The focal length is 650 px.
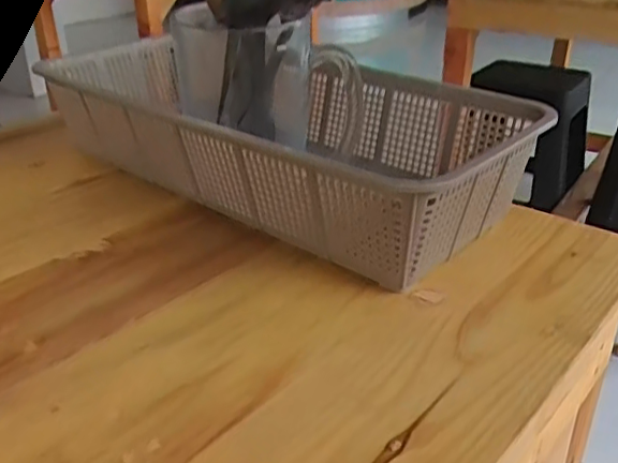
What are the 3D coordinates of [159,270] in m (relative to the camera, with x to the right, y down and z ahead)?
(-0.083, 0.022, 0.356)

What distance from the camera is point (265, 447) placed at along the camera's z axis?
0.789ft

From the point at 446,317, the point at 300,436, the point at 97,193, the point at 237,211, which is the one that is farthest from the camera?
the point at 97,193

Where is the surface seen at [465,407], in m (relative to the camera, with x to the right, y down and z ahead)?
(0.062, 0.070, 0.257)

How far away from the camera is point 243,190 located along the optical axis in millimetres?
373

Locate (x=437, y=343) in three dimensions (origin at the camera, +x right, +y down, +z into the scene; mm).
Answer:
(59, 51, 296)

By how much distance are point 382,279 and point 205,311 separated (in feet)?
0.30

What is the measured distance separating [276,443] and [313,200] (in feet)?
0.44

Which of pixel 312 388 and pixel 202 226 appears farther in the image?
pixel 202 226

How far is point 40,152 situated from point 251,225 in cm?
21.9

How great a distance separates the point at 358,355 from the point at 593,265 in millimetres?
154

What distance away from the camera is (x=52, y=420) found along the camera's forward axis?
0.25m

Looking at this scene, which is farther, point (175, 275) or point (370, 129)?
point (370, 129)

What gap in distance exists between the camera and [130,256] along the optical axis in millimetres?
368

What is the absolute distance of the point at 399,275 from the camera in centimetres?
32.3

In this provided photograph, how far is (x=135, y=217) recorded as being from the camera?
40.5 centimetres

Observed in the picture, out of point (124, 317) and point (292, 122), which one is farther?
point (292, 122)

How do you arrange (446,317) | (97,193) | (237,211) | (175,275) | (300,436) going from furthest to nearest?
(97,193)
(237,211)
(175,275)
(446,317)
(300,436)

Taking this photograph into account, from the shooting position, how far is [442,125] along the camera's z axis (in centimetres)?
42.3

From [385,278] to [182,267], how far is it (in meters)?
0.11

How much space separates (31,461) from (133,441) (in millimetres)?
36

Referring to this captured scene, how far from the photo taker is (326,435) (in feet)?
0.81

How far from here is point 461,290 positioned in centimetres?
33.1
